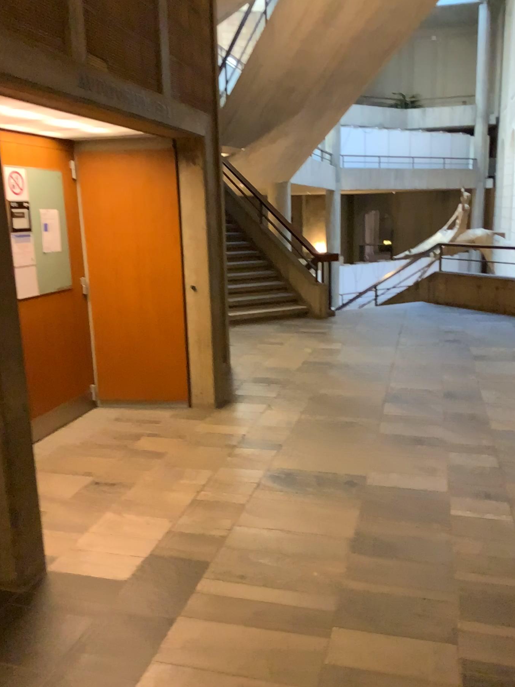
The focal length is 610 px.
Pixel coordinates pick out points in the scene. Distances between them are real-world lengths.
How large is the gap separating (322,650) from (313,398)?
283 centimetres

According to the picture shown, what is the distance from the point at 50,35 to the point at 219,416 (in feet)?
8.99

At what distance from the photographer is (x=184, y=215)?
4578mm

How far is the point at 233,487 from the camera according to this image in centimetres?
345

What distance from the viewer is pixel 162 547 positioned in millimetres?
2851

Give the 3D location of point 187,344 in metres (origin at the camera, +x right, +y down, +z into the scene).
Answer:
(-0.55, 0.01, 4.81)

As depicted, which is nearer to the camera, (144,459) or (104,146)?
(144,459)

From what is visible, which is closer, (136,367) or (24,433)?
(24,433)

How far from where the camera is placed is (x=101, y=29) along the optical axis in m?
3.68

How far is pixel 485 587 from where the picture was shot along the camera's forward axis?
2485 mm

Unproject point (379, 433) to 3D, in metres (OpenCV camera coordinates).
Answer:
(0.84, 0.62, 4.18)

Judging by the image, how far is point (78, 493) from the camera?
11.2ft

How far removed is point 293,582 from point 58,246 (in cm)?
304

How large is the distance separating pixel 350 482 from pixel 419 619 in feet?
3.92

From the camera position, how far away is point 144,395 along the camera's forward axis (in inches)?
195

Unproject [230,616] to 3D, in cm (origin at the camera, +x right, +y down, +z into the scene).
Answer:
(-10, 105, 236)

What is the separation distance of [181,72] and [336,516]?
3.59 meters

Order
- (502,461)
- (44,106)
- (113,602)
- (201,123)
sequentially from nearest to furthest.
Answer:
(113,602), (44,106), (502,461), (201,123)

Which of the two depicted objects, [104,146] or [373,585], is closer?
[373,585]

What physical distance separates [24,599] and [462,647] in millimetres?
1705

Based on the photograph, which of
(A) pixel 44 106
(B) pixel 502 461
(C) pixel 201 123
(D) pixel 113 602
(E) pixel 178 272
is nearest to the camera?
(D) pixel 113 602

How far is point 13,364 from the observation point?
2.52m

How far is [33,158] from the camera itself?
164 inches
